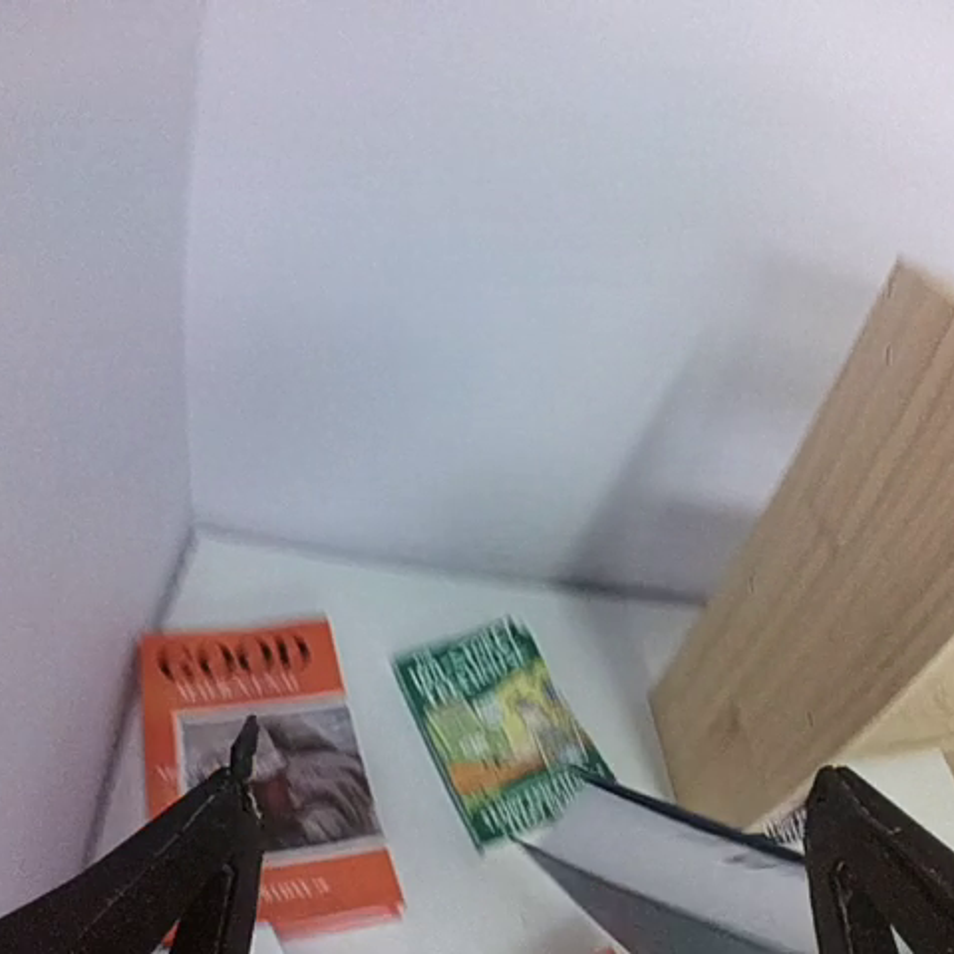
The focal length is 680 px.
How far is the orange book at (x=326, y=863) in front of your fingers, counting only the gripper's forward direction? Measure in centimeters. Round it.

The approach-axis offset between the TCP and the orange book at (x=326, y=863) is 19 centimeters.

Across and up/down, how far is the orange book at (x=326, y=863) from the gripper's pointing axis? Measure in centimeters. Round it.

The alignment correction needed for the orange book at (x=326, y=863) in the end effector's frame is 15 centimeters to the left and 34 centimeters down.

